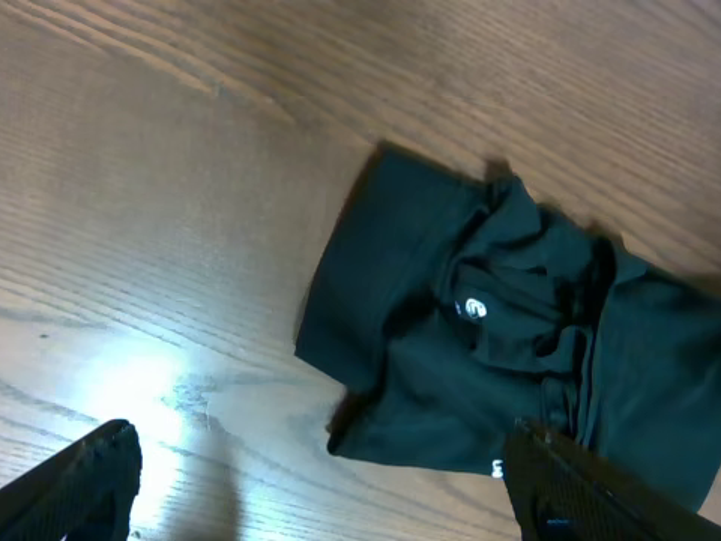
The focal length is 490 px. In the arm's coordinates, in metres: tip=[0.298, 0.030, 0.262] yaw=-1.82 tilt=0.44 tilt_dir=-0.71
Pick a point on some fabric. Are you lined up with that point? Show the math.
Fabric: at (488, 317)
Where the gripper would land: (245, 292)
Error right in the picture ≈ 0.180 m
Error up in the picture ≈ -0.017 m
Picture right, in the arm's axes = (cos(yaw), sin(yaw)) = (cos(-1.82), sin(-1.82)) = (-0.247, -0.969)
Picture up, in the arm's axes = (-sin(yaw), cos(yaw)) = (0.969, -0.247)
Move = error right × picture right + error up × picture up = 0.180 × (-0.247, -0.969) + (-0.017) × (0.969, -0.247) = (-0.061, -0.170) m
New position = tip + move = (0.298, 0.030) + (-0.061, -0.170) = (0.237, -0.140) m
Distance to move = √((-0.061)² + (-0.170)²) = 0.181 m
Lined up (within 0.02 m)? 0.181 ≥ 0.02, so no
